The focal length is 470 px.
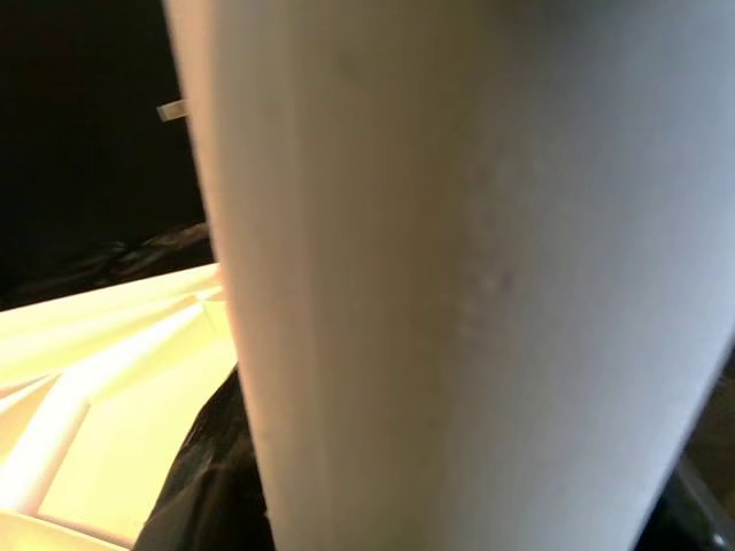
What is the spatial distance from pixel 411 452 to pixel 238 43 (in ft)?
0.152

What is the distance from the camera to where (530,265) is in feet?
0.150

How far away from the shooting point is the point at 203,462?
62 millimetres

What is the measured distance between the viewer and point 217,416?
0.215 ft

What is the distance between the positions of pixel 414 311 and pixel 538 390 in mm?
17

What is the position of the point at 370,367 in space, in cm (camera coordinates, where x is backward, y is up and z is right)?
(-5.1, -1.1, 0.0)

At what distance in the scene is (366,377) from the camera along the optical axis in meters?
0.051

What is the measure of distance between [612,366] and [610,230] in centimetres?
1.6

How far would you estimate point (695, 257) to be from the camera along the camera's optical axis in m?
0.047

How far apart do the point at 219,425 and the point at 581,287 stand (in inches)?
1.96

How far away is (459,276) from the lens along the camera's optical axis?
0.046 meters

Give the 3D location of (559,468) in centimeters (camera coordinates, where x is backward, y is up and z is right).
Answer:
(-5.7, -2.4, 2.3)

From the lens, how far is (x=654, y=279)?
4.8 centimetres

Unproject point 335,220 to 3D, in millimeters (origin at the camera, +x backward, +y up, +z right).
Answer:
(-45, 5, -3)

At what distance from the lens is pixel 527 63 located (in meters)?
0.039

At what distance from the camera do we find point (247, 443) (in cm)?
6.3

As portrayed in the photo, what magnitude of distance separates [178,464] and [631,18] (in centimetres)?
7.0
